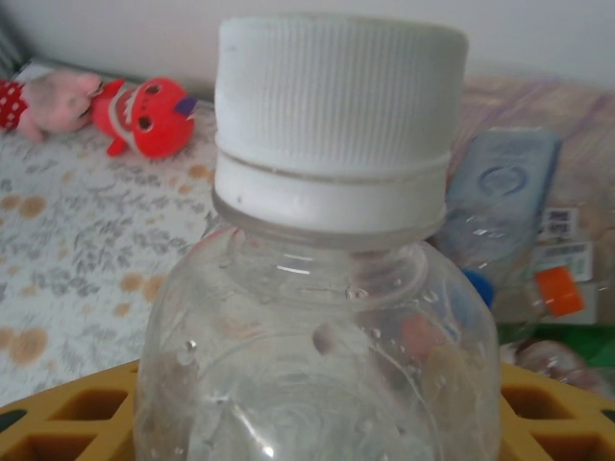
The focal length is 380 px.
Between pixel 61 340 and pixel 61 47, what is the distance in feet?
2.00

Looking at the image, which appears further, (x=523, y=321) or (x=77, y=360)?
(x=77, y=360)

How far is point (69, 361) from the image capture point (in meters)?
0.47

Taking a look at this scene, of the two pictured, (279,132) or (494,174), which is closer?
(279,132)

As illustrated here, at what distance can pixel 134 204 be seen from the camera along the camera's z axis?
0.58 meters

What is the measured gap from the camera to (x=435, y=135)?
0.06 meters

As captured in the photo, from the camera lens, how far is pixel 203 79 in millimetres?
686

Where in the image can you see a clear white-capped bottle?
(317, 317)

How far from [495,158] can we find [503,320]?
110 mm

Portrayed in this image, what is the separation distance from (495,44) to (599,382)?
407 mm

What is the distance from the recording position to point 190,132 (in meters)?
0.60

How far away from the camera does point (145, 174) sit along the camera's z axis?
2.000 ft

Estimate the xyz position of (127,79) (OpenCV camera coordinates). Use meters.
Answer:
(-0.370, -0.308, 0.768)

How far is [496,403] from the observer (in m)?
0.07

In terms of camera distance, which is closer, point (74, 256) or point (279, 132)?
point (279, 132)

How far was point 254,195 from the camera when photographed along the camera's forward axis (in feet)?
0.21

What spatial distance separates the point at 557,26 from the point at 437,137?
49.0 centimetres

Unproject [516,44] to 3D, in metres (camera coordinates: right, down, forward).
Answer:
(0.250, -0.222, 0.450)
